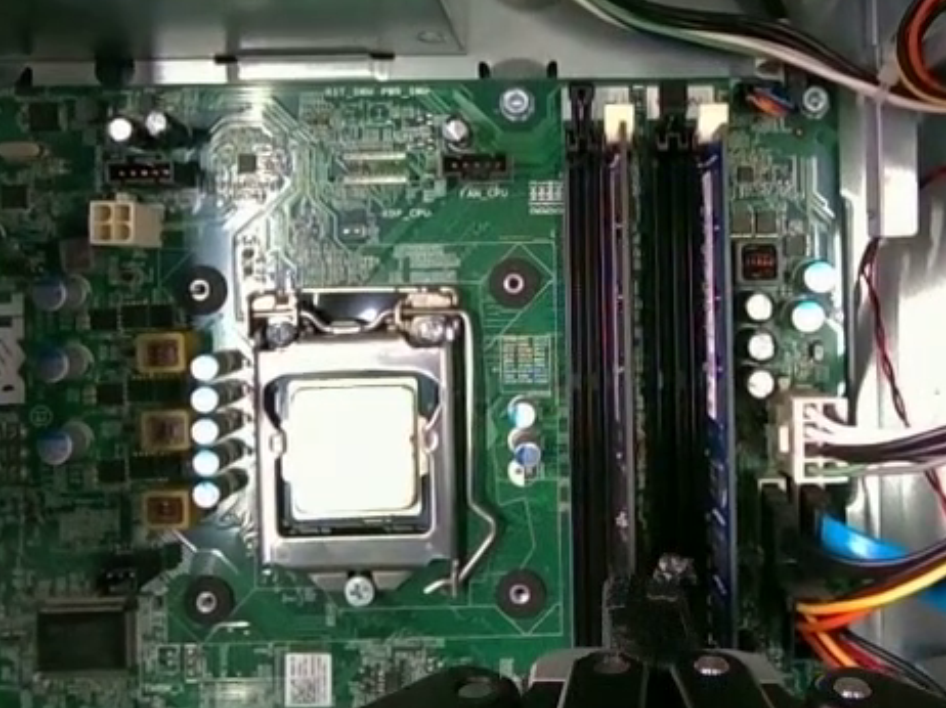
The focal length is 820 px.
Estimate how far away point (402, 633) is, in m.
0.20
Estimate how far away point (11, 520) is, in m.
0.19
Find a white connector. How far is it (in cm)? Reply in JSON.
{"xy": [117, 219], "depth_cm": 18.3}
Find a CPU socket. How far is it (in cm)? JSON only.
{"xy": [359, 373], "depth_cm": 19.1}
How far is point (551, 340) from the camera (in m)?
0.20
